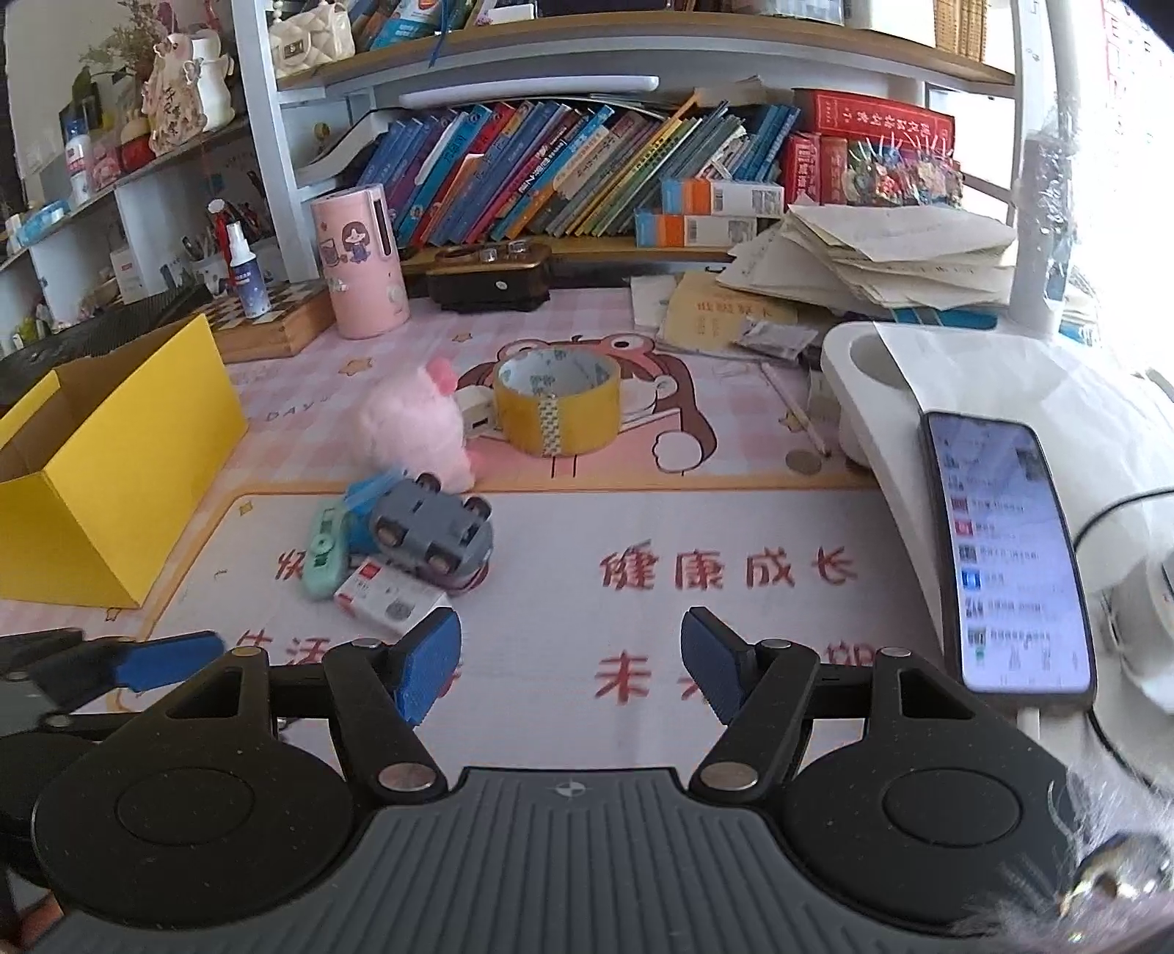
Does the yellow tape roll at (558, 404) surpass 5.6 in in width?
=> nope
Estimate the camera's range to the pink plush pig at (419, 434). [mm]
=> About 296 mm from the camera.
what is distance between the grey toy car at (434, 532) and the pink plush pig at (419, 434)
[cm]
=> 6.7 cm
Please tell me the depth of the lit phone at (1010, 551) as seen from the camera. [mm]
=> Its depth is about 179 mm.
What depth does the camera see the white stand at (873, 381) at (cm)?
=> Its depth is about 28.1 cm.
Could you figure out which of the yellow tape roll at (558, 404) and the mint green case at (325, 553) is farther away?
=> Probably the yellow tape roll.
